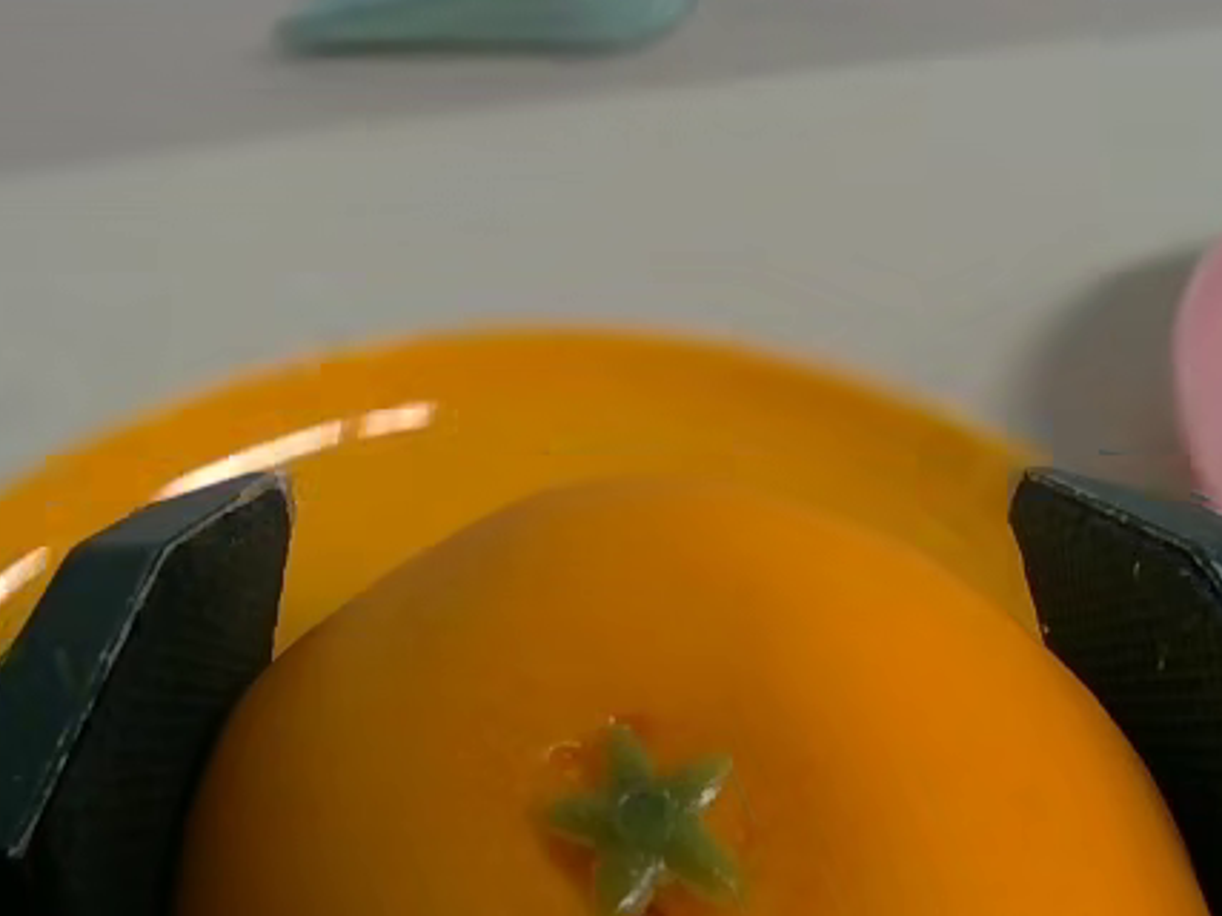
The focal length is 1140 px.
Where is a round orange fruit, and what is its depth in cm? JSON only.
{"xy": [668, 788], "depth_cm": 6.5}
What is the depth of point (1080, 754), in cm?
7.0
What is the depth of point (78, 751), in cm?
6.3
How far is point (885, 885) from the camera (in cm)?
6.1
